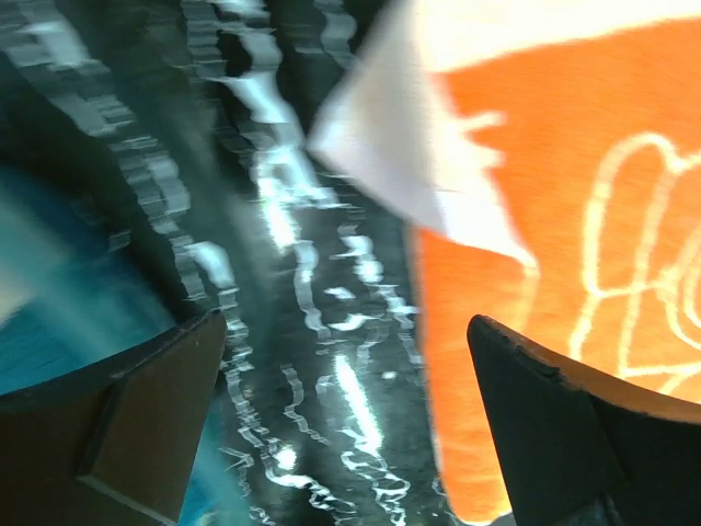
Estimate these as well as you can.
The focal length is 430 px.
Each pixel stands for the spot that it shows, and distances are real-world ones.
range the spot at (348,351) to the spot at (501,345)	132 millimeters
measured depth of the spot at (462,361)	247 millimeters
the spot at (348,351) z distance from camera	240 millimeters
